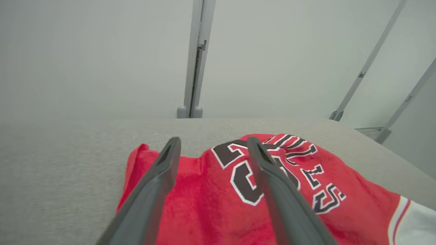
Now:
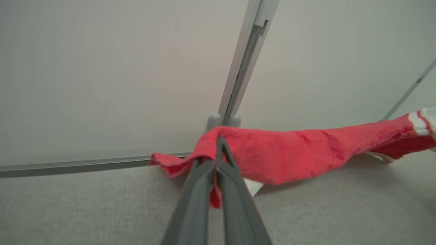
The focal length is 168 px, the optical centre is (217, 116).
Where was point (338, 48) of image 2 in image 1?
[266, 55]
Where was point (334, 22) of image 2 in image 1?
[256, 38]
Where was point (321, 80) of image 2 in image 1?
[260, 79]
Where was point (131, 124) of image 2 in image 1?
[122, 111]
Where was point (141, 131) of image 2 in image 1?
[129, 117]
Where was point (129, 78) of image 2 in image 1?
[120, 79]
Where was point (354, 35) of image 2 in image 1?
[277, 45]
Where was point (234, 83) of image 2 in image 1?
[191, 82]
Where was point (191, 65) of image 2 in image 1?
[159, 71]
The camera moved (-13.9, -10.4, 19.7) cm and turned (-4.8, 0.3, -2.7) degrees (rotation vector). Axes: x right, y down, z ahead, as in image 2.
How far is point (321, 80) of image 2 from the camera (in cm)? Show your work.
In image 1: (260, 79)
Lens distortion: small
With the camera's turn undone = (260, 79) rotated by (4.8, -0.3, 2.7) degrees = (262, 66)
Shift in x = 262 − 321 = -59 px
Pixels from centre = 262 − 217 = 45 px
Depth = (focal length × move right − pixels from centre × move ahead) ÷ shift = (168 × (-13.9) − 45 × 19.7) ÷ (-59) = (-2335.2 − 886.5) ÷ (-59) = -3221.7 ÷ (-59) = 54.6 cm
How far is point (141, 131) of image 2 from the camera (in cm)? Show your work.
In image 1: (129, 117)
Lens distortion: small
With the camera's turn undone = (129, 117) rotated by (4.8, -0.3, 2.7) degrees = (128, 99)
Shift in y = 99 − 131 = -32 px
Pixels from centre = 99 − 116 = -17 px
Depth = (focal length × move down − pixels from centre × move ahead) ÷ shift = (168 × (-10.4) − (-17) × 19.7) ÷ (-32) = (-1747.2 − (-334.9)) ÷ (-32) = -1412.3 ÷ (-32) = 44.1 cm
